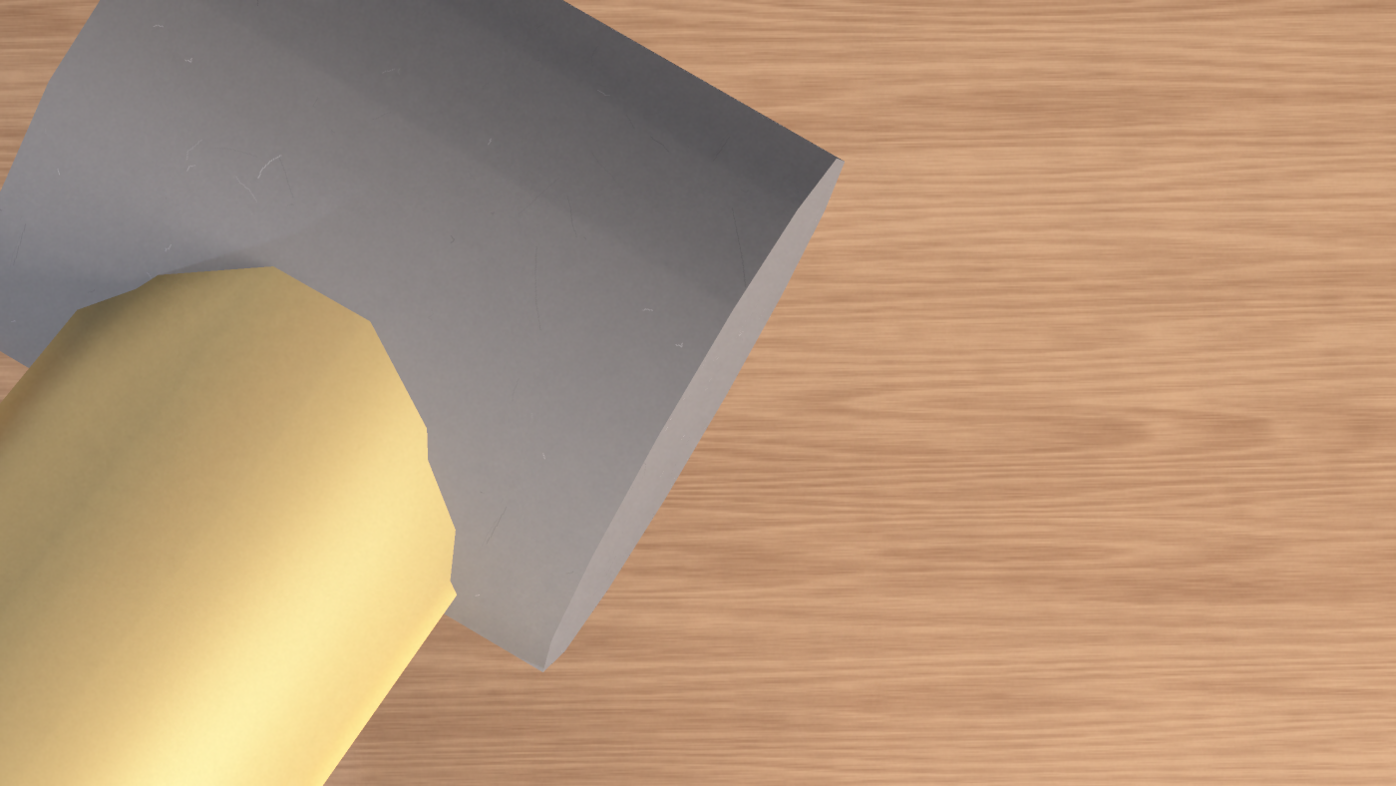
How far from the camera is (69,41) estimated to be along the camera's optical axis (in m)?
1.761

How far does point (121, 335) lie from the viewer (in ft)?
1.197

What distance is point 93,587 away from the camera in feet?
1.130

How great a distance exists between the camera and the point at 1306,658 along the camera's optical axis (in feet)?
5.610

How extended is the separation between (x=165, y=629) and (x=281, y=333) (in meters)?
0.043

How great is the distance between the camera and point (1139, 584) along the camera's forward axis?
1.716 metres

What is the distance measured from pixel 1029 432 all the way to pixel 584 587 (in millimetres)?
1363

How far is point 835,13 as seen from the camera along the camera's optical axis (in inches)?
69.54

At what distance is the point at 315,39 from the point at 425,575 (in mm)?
73

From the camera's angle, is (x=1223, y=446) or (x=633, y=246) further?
(x=1223, y=446)

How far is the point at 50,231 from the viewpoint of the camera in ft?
1.220

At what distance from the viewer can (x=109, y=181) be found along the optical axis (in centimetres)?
36.8

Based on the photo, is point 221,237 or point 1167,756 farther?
point 1167,756

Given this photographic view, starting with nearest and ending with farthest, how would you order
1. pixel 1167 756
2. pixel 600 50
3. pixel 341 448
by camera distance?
pixel 341 448, pixel 600 50, pixel 1167 756

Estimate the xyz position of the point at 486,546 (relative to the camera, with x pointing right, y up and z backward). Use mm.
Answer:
(-29, -21, -374)

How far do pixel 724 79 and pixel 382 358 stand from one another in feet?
4.624

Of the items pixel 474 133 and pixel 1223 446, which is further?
pixel 1223 446

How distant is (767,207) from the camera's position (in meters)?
0.372

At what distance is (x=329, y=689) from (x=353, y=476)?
0.092 ft

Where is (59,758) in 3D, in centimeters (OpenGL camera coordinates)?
(-7.7, -4.4, -33.6)

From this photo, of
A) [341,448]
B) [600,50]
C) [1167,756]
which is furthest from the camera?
[1167,756]

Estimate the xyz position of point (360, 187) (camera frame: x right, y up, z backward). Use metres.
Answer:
(-0.044, 0.027, -0.364)

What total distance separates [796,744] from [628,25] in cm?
46.5
